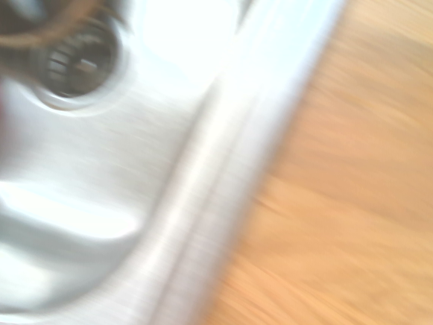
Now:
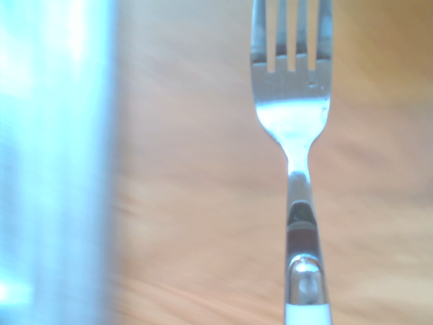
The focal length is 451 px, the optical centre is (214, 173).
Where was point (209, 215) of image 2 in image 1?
[327, 222]
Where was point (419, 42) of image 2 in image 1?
out of view
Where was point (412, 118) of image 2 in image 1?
out of view
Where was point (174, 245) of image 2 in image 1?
[287, 239]
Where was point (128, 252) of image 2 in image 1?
[245, 233]
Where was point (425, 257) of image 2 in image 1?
out of view
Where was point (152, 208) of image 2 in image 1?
[276, 200]
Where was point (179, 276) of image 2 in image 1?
[285, 268]
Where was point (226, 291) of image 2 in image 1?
[324, 294]
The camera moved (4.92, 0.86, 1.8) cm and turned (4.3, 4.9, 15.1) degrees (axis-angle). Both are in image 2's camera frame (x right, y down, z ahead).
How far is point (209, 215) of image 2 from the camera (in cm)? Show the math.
In image 1: (327, 222)
Lens distortion: small
Without the rotation = (327, 222) rotated by (-4.3, -4.9, -15.1) degrees = (301, 229)
Shift in x = 301 - 209 = 92 px
Pixels from centre = 301 - 214 = 87 px
Depth = (focal length · move right - pixels from centre · move ahead) / shift = (451 · 4.92 - 87 · 1.8) / 92 = (2218.92 - 156.6) / 92 = 2062.32 / 92 = 22.4 cm
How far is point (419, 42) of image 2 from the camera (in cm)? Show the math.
In image 1: out of view, so can't triangulate
Depth by eye ≈ 23.2 cm
